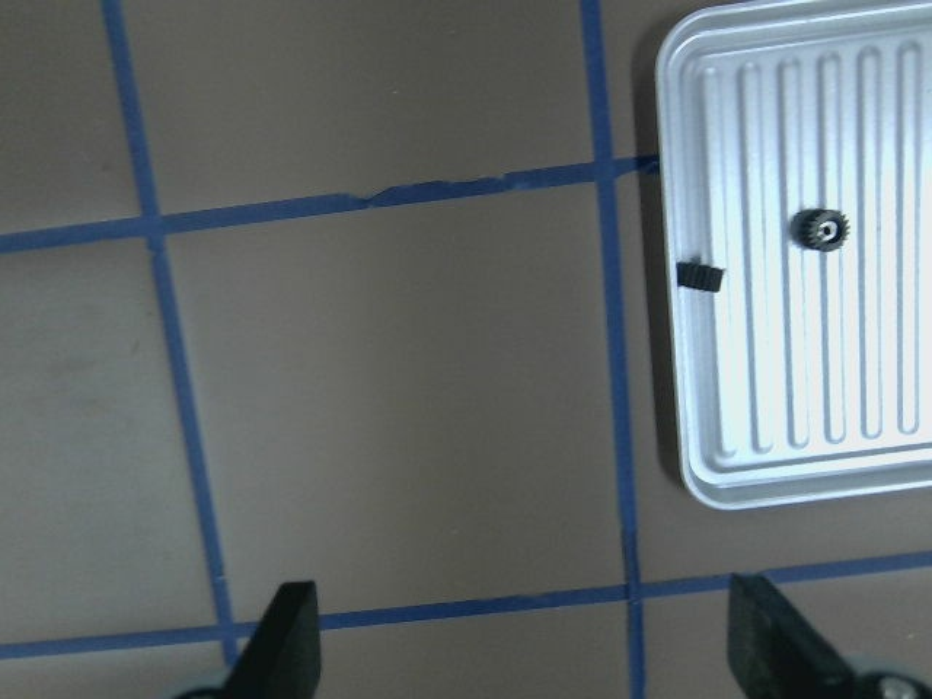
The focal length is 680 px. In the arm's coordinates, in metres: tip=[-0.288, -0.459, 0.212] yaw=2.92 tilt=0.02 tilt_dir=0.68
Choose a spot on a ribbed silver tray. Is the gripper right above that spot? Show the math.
Ribbed silver tray: pixel (794, 105)
Where the gripper would land: (497, 402)
Offset right in the image ≈ 0.153 m
Offset up in the image ≈ 0.152 m
Image right, in the arm's axes = (cos(yaw), sin(yaw)) = (cos(2.92), sin(2.92)) = (-0.976, 0.220)
Image up, in the arm's axes = (-sin(yaw), cos(yaw)) = (-0.220, -0.976)
Move = offset right * image right + offset up * image up = 0.153 * (-0.976, 0.220) + 0.152 * (-0.220, -0.976) = (-0.183, -0.115) m
Goal = tip + move = (-0.288, -0.459) + (-0.183, -0.115) = (-0.471, -0.574) m
Distance to move = sqrt((-0.183)^2 + (-0.115)^2) = 0.216 m
Lined up (within 0.02 m)? 0.216 >= 0.02, so no
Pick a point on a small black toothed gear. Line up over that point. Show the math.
Small black toothed gear: pixel (823, 229)
Where the gripper would land: (497, 402)
Offset right in the image ≈ 0.170 m
Offset up in the image ≈ 0.090 m
Image right, in the arm's axes = (cos(yaw), sin(yaw)) = (cos(2.92), sin(2.92)) = (-0.976, 0.220)
Image up, in the arm's axes = (-sin(yaw), cos(yaw)) = (-0.220, -0.976)
Move = offset right * image right + offset up * image up = 0.170 * (-0.976, 0.220) + 0.090 * (-0.220, -0.976) = (-0.186, -0.050) m
Goal = tip + move = (-0.288, -0.459) + (-0.186, -0.050) = (-0.474, -0.509) m
Distance to move = sqrt((-0.186)^2 + (-0.050)^2) = 0.193 m
Lined up before moving (within 0.02 m)? 0.193 >= 0.02, so no
